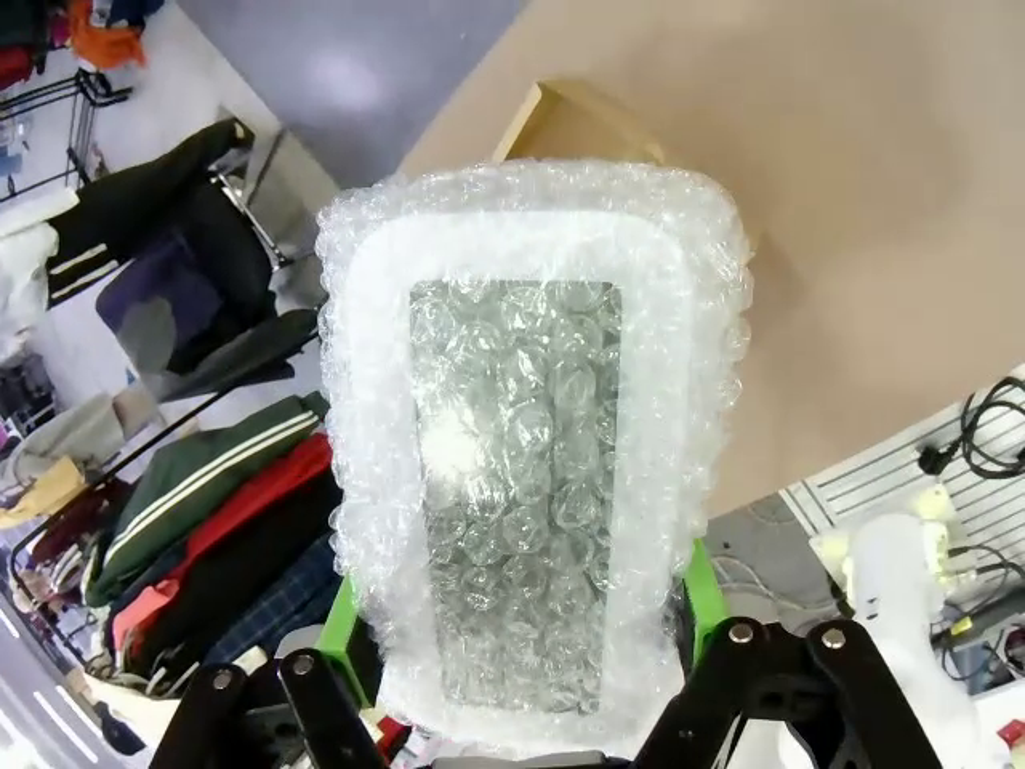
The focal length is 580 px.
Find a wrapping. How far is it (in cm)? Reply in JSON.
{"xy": [535, 332], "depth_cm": 9.8}
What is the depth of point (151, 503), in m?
1.055
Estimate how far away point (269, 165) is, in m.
1.947
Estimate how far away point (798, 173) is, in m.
0.475
